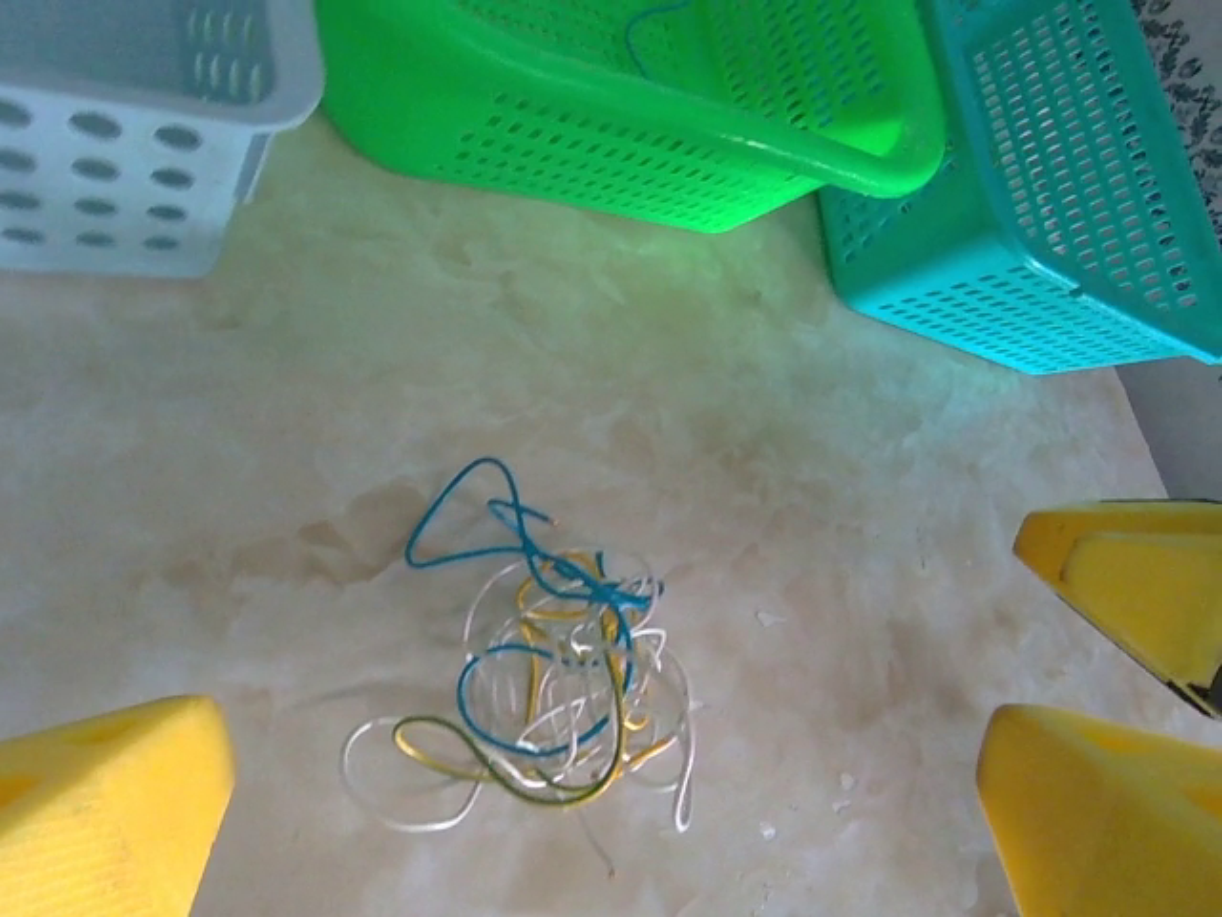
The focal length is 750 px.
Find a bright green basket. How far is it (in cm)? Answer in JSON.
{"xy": [697, 113], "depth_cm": 21.7}
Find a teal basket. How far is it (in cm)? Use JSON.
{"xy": [999, 237], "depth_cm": 29.2}
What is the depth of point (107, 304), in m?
0.207
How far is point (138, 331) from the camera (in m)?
0.209
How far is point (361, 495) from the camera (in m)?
0.229
